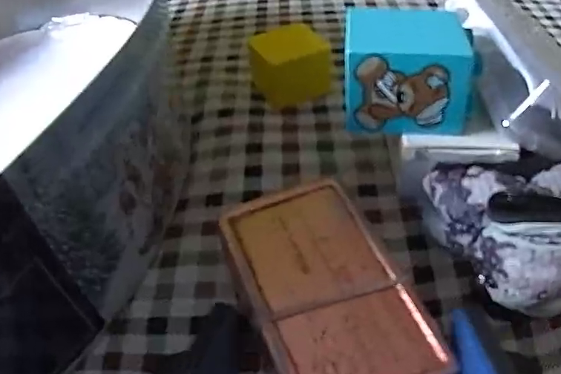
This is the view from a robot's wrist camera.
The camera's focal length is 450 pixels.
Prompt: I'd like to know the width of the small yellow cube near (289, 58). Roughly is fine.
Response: roughly 36 mm

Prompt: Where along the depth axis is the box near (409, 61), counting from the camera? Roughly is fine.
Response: roughly 127 mm

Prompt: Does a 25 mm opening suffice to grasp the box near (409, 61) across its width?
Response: no

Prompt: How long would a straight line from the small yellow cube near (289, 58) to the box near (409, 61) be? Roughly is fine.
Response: roughly 71 mm

